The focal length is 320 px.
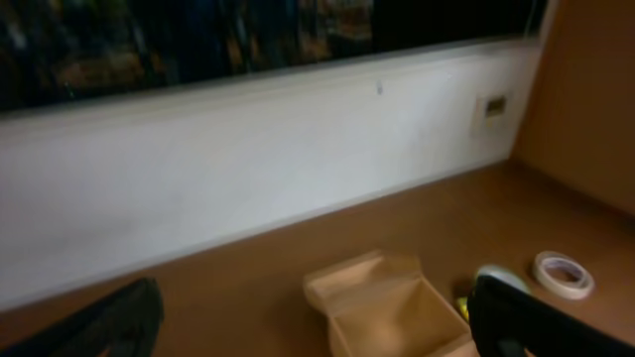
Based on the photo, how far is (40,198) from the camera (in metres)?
0.61

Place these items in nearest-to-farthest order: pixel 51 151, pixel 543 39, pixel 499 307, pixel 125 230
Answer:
1. pixel 499 307
2. pixel 51 151
3. pixel 125 230
4. pixel 543 39

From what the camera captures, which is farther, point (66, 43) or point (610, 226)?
point (610, 226)

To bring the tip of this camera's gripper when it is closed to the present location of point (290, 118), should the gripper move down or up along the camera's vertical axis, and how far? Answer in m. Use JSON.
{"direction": "up", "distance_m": 0.172}

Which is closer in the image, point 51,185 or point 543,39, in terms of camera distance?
point 51,185

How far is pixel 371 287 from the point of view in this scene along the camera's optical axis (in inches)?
24.34

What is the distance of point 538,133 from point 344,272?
0.83 metres

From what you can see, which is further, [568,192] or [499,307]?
[568,192]

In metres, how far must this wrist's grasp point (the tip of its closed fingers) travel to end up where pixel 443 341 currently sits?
0.56

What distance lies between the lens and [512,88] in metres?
0.98

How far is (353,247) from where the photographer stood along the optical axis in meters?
0.80

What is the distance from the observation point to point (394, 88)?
2.665 ft

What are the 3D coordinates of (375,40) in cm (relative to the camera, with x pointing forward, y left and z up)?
(82.4, -14.7, 35.7)

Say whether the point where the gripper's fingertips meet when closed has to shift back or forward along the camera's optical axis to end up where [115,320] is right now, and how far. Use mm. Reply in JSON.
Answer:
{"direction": "back", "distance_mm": 21}

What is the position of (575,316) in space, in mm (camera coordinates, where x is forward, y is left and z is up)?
(618, -500, -267)

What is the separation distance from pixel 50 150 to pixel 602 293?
111.8 cm

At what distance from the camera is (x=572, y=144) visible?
0.95 metres

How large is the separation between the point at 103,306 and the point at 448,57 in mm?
925

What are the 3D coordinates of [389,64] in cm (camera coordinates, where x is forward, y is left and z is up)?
(78.2, -17.3, 27.8)

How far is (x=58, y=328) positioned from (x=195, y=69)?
0.70 m

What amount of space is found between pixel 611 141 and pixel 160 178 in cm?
115.3

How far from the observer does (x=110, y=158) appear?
62.7cm

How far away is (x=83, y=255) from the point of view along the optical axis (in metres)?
0.70

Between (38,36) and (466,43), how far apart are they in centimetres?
99.0

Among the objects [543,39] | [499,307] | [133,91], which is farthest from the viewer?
[543,39]

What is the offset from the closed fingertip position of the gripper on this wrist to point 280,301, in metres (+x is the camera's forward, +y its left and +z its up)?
(0.580, 0.079, -0.225)

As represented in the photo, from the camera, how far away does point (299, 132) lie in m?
0.77
